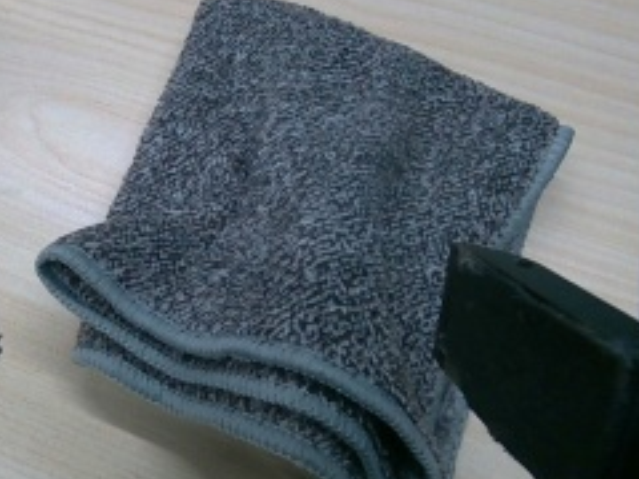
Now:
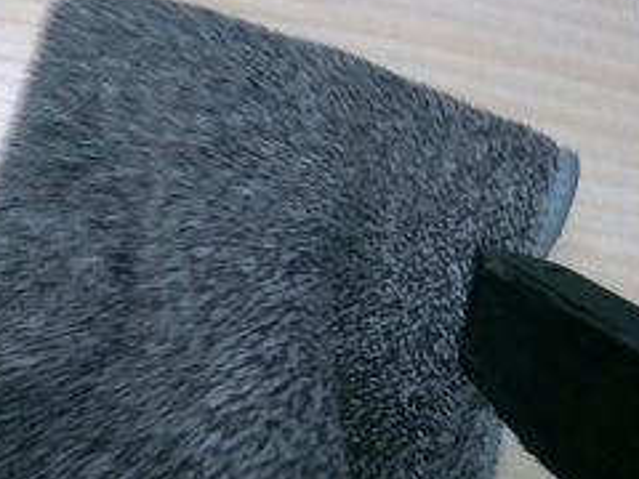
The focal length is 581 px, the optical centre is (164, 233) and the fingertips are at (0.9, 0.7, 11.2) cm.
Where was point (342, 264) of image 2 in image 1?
[392, 183]
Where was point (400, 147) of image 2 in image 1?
[442, 114]
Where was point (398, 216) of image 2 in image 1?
[435, 159]
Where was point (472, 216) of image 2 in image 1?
[488, 159]
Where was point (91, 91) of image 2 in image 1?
[229, 56]
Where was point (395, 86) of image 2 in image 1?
[442, 73]
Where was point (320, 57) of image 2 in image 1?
[390, 46]
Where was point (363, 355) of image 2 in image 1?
[402, 243]
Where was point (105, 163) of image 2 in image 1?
[233, 103]
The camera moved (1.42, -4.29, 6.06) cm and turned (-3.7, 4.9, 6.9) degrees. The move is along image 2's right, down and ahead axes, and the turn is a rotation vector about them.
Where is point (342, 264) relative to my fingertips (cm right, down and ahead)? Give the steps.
Match in image 1: (392, 183)
Lens distortion: small
With the camera's turn undone = (392, 183) rotated by (3.7, -4.9, -6.9) degrees = (329, 123)
Shift in y = 123 - 264 = -141 px
Pixels from centre = 123 - 233 = -110 px
Depth = (focal length · move down - pixels from centre · move ahead) / shift = (581 · (-4.29) - (-110) · 6.06) / (-141) = (-2492.49 - (-666.6)) / (-141) = -1825.89 / (-141) = 12.9 cm
Right of the camera = (x - centre x) · depth / focal length = (342 - 164) · 12.9 / 581 = 4.0 cm
Down from the camera = (y - centre y) · depth / focal length = (264 - 233) · 12.9 / 581 = 0.7 cm
Offset = (right, down, depth) - fingertips = (4.0, 0.7, 12.9) - (0.9, 0.7, 11.2) = (3.1, 0.0, 1.7) cm
Between the fingers? no
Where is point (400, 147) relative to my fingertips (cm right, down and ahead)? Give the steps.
Match in image 1: (442, 114)
Lens distortion: small
With the camera's turn undone = (442, 114) rotated by (3.7, -4.9, -6.9) degrees = (369, 50)
Shift in y = 50 - 147 = -97 px
Pixels from centre = 50 - 233 = -183 px
Depth = (focal length · move down - pixels from centre · move ahead) / shift = (581 · (-4.29) - (-183) · 6.06) / (-97) = (-2492.49 - (-1108.98)) / (-97) = -1383.51 / (-97) = 14.3 cm
Right of the camera = (x - centre x) · depth / focal length = (400 - 164) · 14.3 / 581 = 5.8 cm
Down from the camera = (y - centre y) · depth / focal length = (147 - 233) · 14.3 / 581 = -2.1 cm
Offset = (right, down, depth) - fingertips = (5.8, -2.1, 14.3) - (0.9, 0.7, 11.2) = (4.9, -2.8, 3.1) cm
Between the fingers? no
